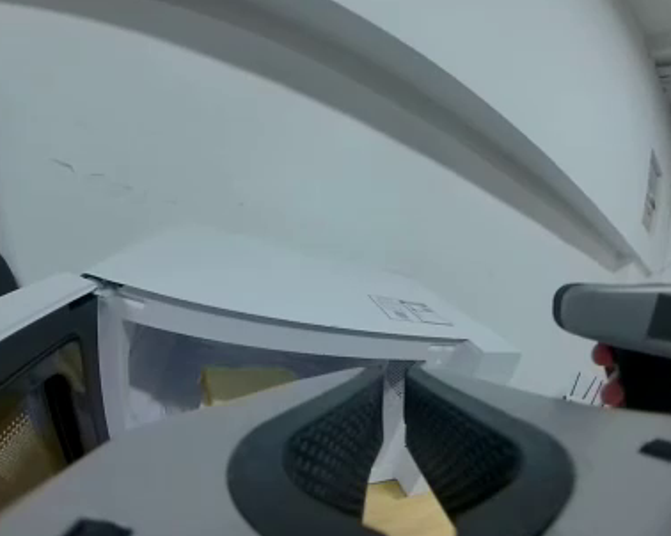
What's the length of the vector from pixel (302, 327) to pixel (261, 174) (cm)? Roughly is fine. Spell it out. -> Fifty centimetres
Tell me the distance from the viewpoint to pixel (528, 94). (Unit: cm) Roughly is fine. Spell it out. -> Fifty-eight centimetres
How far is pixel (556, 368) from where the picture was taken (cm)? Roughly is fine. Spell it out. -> One hundred twenty-seven centimetres
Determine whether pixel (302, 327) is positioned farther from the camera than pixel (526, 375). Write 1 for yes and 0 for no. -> 0
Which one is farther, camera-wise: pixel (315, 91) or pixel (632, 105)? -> Pixel (632, 105)
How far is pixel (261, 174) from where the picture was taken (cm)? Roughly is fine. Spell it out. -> Sixty-two centimetres
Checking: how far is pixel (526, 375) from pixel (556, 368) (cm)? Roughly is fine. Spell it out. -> Thirty-seven centimetres
